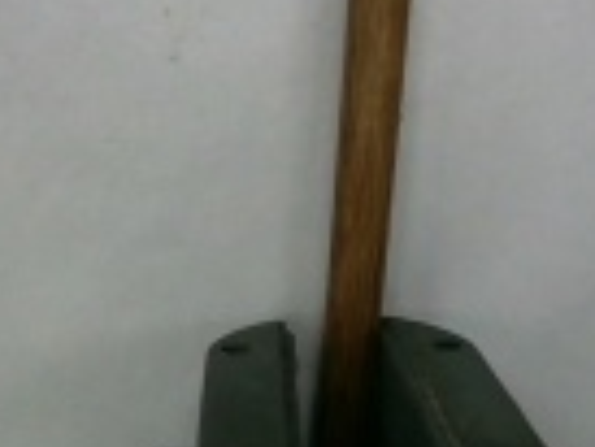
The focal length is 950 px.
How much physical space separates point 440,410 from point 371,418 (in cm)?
1.8

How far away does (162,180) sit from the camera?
0.349ft

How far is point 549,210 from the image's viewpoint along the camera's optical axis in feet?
0.359

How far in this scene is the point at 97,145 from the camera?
10.6 cm

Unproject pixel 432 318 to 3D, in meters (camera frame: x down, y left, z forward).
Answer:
(0.011, -0.015, 0.109)

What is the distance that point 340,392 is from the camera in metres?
0.098

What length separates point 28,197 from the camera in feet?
0.347

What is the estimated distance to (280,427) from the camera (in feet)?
0.248

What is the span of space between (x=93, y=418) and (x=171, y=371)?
1.1cm

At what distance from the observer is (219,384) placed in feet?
0.273

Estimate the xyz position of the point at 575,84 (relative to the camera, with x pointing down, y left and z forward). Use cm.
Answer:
(-1.5, -3.1, 10.9)

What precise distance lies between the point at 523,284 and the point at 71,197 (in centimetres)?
5.2

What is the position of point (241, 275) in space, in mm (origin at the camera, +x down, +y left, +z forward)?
(6, 7, 108)

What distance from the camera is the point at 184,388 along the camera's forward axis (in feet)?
0.353

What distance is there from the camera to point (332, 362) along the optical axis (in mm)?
104

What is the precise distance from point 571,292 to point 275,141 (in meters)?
0.038
